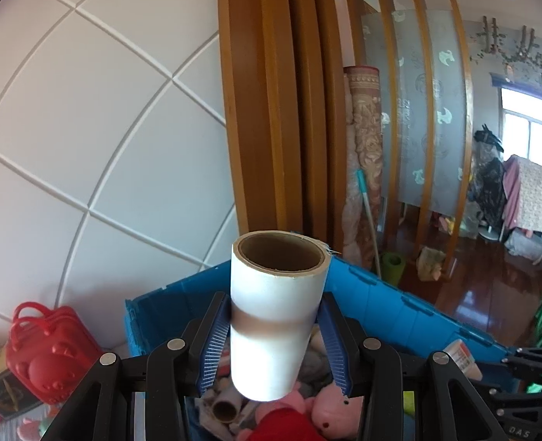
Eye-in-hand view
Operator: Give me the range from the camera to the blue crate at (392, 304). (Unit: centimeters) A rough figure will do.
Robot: around 35 cm
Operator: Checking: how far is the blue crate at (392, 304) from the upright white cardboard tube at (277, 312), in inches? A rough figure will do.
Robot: around 14 in
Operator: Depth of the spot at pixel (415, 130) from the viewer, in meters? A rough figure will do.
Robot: around 1.08 m
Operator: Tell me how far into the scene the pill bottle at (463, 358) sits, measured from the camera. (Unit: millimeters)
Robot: around 131 mm
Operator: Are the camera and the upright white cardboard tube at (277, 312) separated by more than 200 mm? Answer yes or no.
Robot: no
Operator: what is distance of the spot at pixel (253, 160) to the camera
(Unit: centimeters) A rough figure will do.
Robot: around 69 cm
